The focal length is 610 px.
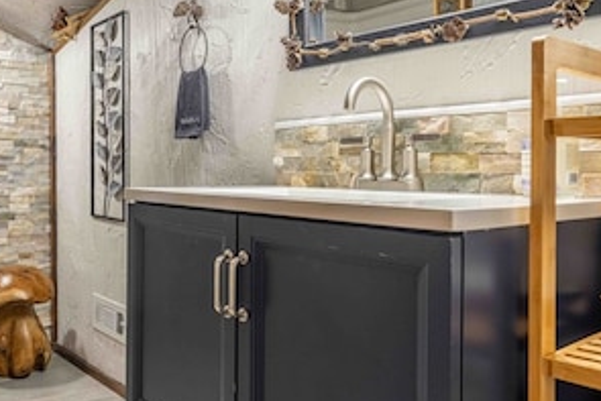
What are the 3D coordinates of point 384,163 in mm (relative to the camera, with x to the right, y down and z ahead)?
(190, -95, 1580)

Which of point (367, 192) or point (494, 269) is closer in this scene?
point (494, 269)

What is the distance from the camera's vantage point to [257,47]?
2.03 metres

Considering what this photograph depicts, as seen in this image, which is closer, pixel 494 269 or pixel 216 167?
pixel 494 269

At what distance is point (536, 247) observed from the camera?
3.26 feet

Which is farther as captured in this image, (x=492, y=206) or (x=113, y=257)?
(x=113, y=257)

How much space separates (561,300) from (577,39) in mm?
563

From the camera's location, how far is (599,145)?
1.35 meters

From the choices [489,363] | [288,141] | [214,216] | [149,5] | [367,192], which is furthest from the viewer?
[149,5]

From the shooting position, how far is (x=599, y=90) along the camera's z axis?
54.0 inches

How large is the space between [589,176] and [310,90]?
797 millimetres

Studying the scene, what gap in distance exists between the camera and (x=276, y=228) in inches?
46.6

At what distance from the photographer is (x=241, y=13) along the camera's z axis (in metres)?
2.06

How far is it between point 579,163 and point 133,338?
1107 mm

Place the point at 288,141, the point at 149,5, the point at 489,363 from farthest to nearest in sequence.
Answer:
the point at 149,5
the point at 288,141
the point at 489,363

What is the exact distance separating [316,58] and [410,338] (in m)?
1.05

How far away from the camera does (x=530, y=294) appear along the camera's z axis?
100 centimetres

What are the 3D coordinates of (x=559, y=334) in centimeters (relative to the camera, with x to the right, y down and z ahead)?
(41, 22, 115)

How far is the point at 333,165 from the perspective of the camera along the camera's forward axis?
5.99 feet

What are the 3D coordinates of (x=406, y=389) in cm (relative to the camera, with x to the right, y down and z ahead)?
(15, 29, 102)

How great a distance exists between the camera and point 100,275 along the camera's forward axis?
9.46 feet

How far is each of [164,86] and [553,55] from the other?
5.68ft

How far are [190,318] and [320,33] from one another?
3.08 feet
